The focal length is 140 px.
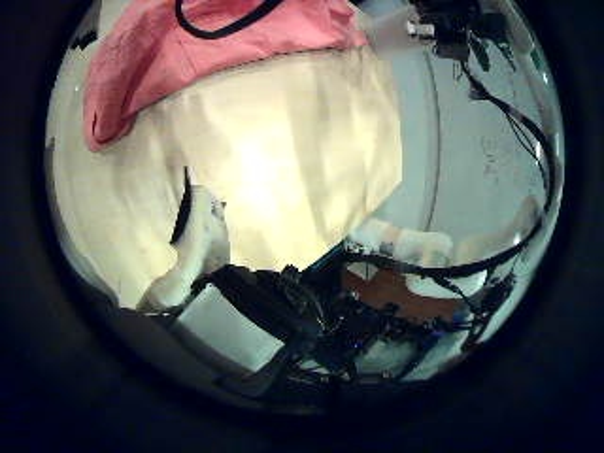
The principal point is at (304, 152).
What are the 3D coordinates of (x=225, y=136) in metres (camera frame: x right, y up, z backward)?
(-0.104, 0.021, -0.173)

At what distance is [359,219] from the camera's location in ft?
1.26

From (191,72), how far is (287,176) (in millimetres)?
202

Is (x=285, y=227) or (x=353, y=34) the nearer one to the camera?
(x=285, y=227)

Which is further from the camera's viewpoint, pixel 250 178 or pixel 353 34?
pixel 353 34

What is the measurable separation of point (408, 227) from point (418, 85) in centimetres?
117.6

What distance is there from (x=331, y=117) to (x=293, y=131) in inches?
3.85

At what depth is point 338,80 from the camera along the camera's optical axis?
302 mm

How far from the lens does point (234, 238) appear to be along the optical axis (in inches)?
7.10

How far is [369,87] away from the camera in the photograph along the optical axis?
386 mm

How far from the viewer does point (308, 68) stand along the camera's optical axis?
0.819ft

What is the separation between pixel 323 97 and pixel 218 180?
9.37 inches

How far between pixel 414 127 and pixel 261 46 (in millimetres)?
1082

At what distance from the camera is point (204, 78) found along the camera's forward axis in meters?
0.15

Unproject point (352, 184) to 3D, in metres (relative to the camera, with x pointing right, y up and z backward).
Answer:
(0.120, -0.078, -0.344)

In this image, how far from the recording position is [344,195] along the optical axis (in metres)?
0.33

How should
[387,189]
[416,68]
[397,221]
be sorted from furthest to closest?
[397,221], [416,68], [387,189]

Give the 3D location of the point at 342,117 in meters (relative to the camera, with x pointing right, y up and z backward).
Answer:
(0.087, 0.079, -0.312)

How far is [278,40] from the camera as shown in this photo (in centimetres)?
17.7

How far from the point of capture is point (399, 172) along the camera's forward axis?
0.58m

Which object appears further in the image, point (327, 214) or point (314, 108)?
point (327, 214)

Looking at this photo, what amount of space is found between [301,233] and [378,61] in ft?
1.98

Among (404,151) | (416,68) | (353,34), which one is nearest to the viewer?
(353,34)
